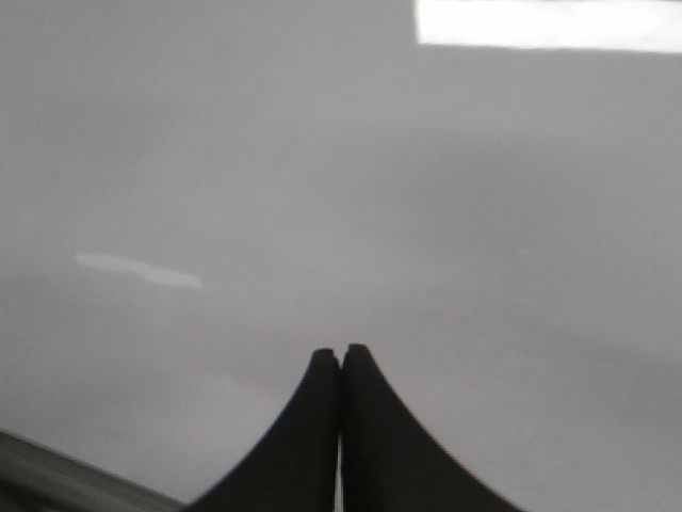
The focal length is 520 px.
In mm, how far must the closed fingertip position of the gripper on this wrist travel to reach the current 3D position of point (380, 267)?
90

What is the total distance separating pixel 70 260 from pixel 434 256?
6.46 inches

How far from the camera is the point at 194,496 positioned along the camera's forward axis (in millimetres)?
218

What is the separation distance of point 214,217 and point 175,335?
5.3cm

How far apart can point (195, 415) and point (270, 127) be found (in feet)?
0.408

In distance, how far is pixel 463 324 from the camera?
0.636 ft

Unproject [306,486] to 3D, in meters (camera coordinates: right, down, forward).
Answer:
(-0.005, 0.030, 0.066)

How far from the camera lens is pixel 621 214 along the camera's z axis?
7.14 inches

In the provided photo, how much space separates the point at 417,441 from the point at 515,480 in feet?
0.431

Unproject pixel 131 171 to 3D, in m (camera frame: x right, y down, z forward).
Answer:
(-0.095, -0.033, 0.233)

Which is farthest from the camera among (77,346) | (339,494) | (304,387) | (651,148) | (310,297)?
(77,346)

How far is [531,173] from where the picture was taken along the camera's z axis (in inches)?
7.48

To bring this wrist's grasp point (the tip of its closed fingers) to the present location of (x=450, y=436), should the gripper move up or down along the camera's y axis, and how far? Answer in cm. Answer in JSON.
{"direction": "down", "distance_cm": 3.9}

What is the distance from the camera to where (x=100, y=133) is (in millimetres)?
238

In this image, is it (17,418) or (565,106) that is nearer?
(565,106)

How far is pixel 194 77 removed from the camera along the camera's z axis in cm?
22.7

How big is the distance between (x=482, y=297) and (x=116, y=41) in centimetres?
19.5

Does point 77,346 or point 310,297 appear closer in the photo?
point 310,297

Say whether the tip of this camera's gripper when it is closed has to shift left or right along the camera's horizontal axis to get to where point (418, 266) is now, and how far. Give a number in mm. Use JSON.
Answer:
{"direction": "right", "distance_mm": 27}

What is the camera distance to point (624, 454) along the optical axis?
0.177 m

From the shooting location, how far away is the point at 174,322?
0.734ft

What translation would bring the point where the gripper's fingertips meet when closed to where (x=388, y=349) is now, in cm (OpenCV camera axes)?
(1.6, 0.8, 8.4)

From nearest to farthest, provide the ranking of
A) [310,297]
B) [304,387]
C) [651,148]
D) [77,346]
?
1. [304,387]
2. [651,148]
3. [310,297]
4. [77,346]

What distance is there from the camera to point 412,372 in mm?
198

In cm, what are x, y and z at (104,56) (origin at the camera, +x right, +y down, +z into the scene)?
(-10.9, -8.6, 23.9)

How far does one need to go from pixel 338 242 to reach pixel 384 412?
12.6cm

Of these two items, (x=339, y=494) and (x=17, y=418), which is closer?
(x=339, y=494)
